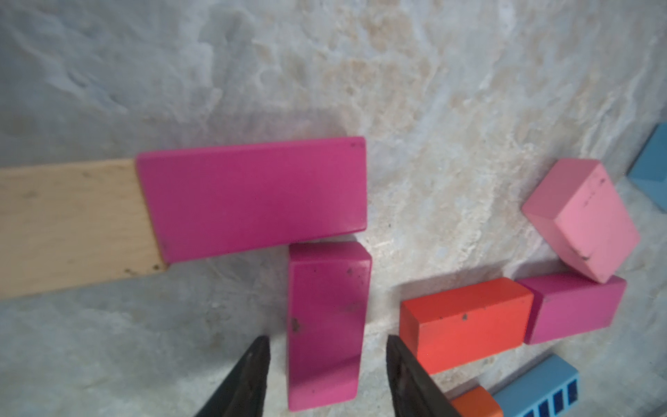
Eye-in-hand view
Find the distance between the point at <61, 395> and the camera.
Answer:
Around 8.3 cm
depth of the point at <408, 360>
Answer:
Around 7.7 cm
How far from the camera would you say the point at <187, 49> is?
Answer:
Around 6.6 cm
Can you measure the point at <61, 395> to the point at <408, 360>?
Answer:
Around 12.3 cm
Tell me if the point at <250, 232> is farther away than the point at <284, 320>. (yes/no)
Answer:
No
